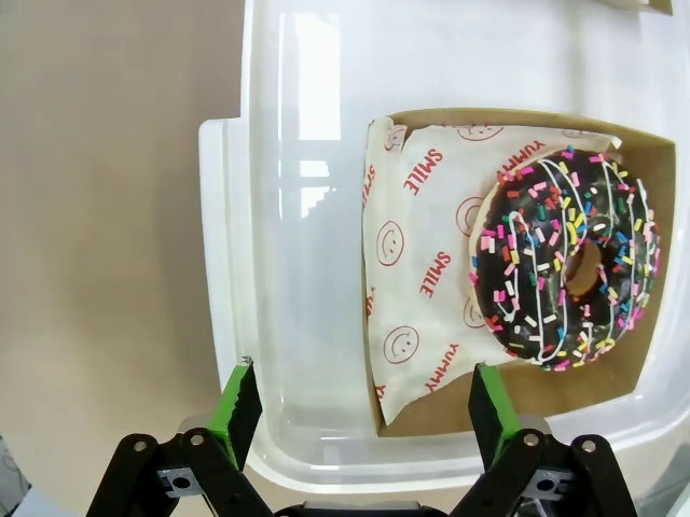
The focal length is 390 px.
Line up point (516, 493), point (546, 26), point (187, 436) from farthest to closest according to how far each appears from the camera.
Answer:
point (546, 26) > point (187, 436) > point (516, 493)

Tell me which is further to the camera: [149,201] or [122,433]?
[122,433]

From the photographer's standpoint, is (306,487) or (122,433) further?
(122,433)

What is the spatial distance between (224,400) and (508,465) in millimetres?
91

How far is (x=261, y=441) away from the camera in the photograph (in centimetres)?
17.5

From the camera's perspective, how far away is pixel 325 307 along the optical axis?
0.17m

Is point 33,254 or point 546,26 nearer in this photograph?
point 546,26

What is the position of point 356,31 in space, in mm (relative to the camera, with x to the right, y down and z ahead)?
(4, -96, 140)

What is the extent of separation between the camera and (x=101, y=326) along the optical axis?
0.18 m

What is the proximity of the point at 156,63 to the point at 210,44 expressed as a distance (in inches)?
1.07

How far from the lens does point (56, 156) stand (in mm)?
157

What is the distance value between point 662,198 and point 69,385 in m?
0.34

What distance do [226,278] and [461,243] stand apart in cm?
10.0

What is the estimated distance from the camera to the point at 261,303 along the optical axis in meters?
0.16

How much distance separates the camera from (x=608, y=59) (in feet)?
0.46

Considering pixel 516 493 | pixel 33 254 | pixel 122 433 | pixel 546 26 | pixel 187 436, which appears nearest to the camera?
pixel 516 493

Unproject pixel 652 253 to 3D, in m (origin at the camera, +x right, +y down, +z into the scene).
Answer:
(0.132, -0.006, 0.132)

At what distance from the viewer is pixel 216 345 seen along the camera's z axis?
0.16 metres

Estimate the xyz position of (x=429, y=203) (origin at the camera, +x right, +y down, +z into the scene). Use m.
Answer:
(0.035, -0.027, 0.160)

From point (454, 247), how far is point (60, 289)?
8.17 inches

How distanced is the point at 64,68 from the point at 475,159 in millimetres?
206

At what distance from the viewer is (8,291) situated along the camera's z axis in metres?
0.18

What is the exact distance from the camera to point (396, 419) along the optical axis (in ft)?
0.56
